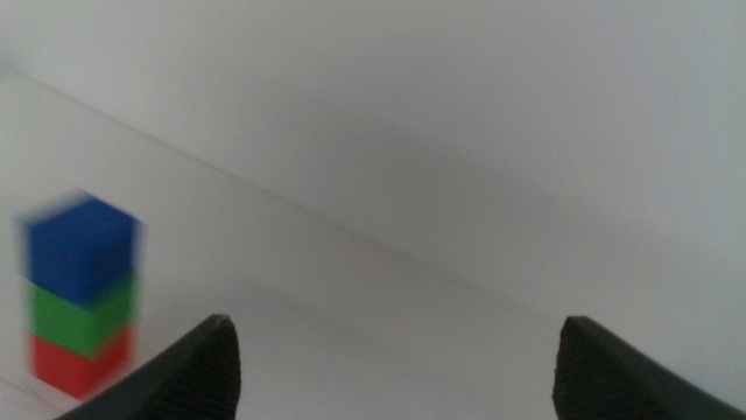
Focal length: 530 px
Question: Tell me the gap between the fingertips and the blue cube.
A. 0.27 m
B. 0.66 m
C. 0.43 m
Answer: A. 0.27 m

